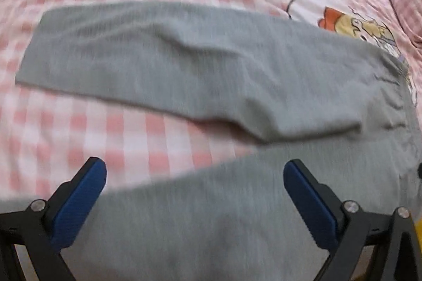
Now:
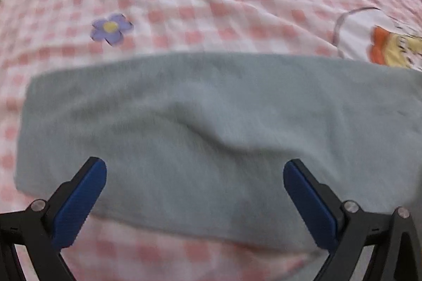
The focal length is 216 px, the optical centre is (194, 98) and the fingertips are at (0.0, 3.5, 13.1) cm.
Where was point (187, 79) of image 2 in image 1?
[165, 15]
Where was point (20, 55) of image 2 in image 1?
out of view
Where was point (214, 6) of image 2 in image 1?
out of view
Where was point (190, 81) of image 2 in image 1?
[167, 16]
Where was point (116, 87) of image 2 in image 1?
[112, 16]
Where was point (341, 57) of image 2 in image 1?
[289, 19]
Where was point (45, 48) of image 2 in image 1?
out of view
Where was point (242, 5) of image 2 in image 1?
out of view
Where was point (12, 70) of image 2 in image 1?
[30, 7]
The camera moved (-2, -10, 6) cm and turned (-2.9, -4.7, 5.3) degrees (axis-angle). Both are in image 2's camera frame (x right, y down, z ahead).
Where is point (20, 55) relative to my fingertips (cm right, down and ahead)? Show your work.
Same point in image 1: out of view, so can't triangulate
Estimated depth ≈ 21.8 cm
Right of the camera ≈ -23.6 cm
Down from the camera ≈ -5.8 cm
From the fingertips = (right, down, depth) − fingertips = (-23.6, -5.8, 21.8) − (0.0, 3.5, 13.1) = (-23.6, -9.3, 8.7) cm
Would the fingertips close on that exact spot? no
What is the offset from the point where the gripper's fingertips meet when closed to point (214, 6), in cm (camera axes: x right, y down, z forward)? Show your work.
Same point in image 1: out of view, so can't triangulate
Estimated depth ≈ 24.3 cm
Right of the camera ≈ 2.4 cm
Down from the camera ≈ -11.1 cm
From the fingertips = (right, down, depth) − fingertips = (2.4, -11.1, 24.3) − (0.0, 3.5, 13.1) = (2.4, -14.6, 11.2) cm
Would the fingertips close on that exact spot? no
